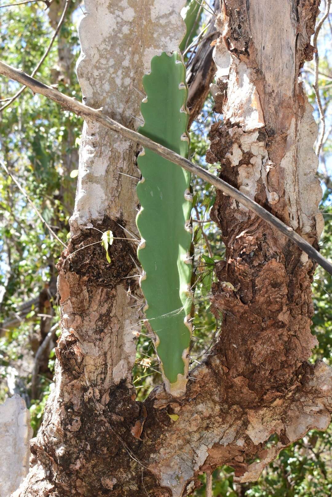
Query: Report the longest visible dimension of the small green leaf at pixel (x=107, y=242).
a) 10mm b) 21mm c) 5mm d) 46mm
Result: d
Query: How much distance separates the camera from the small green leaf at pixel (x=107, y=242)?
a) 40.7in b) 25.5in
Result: a
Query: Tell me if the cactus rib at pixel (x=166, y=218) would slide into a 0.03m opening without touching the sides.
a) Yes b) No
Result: b
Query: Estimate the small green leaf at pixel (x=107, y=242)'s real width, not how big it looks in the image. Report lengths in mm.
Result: 16mm
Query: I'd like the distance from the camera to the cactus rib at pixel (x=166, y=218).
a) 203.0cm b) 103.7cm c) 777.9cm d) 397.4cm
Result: b
